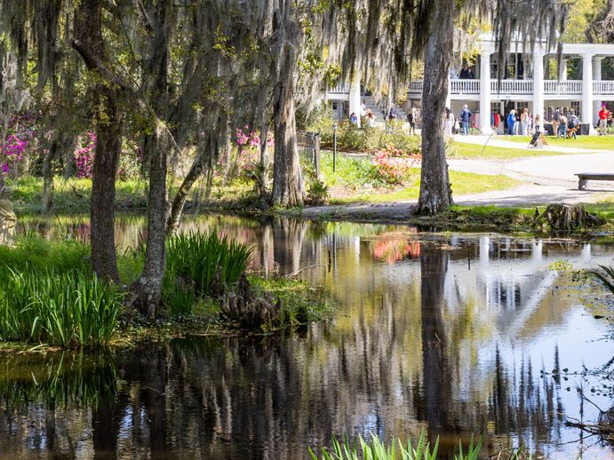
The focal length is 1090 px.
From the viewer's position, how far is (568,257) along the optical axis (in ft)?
59.1

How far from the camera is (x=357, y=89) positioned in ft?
116

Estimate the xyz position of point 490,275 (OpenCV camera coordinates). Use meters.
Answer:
(2.68, 0.67, 16.13)

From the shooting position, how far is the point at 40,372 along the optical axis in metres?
10.3

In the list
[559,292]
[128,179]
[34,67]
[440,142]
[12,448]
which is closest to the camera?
[12,448]

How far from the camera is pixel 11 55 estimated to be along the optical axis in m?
20.5

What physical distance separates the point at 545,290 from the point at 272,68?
5250 mm

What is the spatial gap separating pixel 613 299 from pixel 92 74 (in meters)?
7.13

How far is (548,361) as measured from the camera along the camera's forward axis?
1055 cm

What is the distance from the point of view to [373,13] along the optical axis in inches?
479

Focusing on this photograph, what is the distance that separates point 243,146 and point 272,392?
17.6m

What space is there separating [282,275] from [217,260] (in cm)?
260

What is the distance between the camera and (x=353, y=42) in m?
12.8

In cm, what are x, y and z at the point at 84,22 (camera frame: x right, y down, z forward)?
(-235, -219, 1137)

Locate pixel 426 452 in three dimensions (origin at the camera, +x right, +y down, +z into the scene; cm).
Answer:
(59, 111, 553)

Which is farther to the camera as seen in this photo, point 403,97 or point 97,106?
point 403,97

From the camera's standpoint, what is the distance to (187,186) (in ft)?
45.8

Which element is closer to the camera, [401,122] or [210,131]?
[210,131]

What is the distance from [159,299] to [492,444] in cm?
536

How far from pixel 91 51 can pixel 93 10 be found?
1.82 ft

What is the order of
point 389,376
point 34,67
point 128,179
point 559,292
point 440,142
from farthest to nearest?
point 128,179 > point 440,142 > point 559,292 > point 34,67 > point 389,376

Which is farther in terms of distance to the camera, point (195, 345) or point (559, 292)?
point (559, 292)

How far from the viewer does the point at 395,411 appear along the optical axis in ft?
28.7
